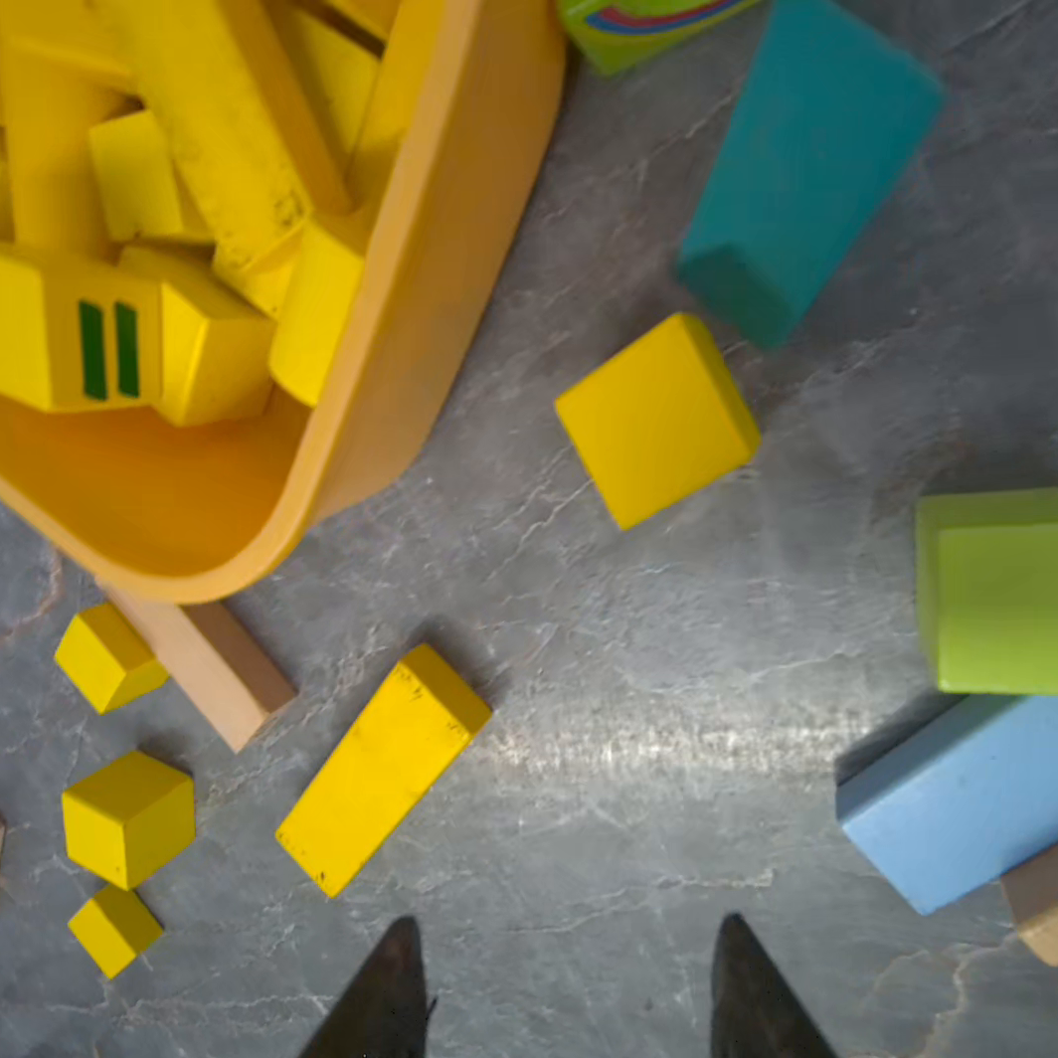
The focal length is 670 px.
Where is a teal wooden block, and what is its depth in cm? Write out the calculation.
Location: (811, 156)
Endpoints: (728, 130), (871, 220)
Size in pixels = √((871 − 728)² + (220 − 130)²) = 169 px
Actual size ≈ 2.9 cm
Distance from the camera = focal length × actual size / size in pixels = 670 × 2.9 / 169 = 11.5 cm
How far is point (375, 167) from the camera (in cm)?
15.1
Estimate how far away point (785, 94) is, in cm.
10.9
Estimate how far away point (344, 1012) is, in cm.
7.7
